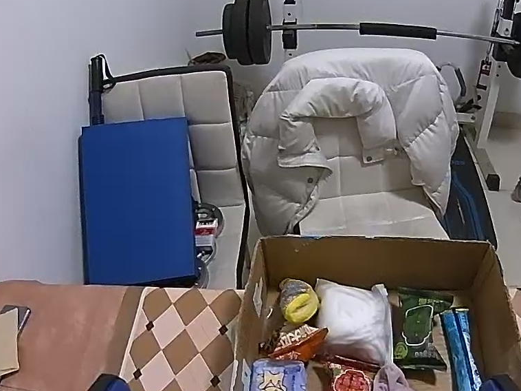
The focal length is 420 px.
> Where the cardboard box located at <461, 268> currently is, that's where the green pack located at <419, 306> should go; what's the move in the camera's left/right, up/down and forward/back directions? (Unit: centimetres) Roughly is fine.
7 cm to the right, 5 cm up, 3 cm forward.
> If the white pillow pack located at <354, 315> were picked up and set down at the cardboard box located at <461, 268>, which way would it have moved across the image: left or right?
Right.
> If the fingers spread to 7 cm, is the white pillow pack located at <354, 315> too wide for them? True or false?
True.
